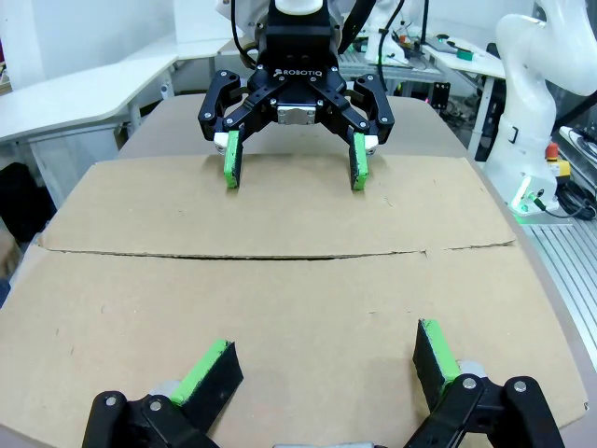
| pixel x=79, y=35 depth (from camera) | 137.5 cm |
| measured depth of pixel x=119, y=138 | 195.6 cm |
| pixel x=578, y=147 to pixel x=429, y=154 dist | 59.0 cm |
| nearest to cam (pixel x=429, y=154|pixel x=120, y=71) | Pixel x=429, y=154 |
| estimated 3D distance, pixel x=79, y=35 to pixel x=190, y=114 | 163.3 cm |
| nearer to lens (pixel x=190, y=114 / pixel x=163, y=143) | Pixel x=163, y=143 |
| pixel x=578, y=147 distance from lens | 67.7 cm |
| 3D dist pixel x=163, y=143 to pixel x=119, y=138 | 183.9 cm |
